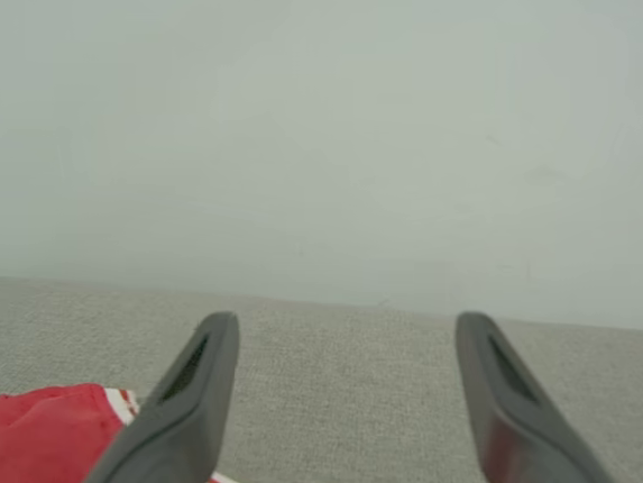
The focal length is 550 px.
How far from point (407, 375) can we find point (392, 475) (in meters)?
0.082

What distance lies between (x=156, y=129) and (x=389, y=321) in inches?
12.43

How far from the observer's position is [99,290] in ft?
1.406

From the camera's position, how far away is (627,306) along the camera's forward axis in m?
0.550

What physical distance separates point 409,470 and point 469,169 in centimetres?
34.7

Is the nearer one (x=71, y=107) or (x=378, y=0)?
(x=378, y=0)

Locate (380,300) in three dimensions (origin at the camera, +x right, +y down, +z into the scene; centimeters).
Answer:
(6.4, 6.4, 58.7)

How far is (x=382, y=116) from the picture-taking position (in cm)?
51.8

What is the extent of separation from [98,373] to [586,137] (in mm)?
449

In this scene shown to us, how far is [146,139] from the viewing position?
1.829 feet

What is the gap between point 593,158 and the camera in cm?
50.4

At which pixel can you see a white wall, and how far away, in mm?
(343, 67), 508 mm

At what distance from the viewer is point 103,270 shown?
619 millimetres

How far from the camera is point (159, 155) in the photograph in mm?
562

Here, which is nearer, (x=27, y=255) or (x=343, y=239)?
(x=343, y=239)

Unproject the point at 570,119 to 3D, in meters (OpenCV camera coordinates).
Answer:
(0.224, -0.110, 0.495)

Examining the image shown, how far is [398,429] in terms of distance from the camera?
0.266 meters

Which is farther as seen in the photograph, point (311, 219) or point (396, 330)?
point (311, 219)
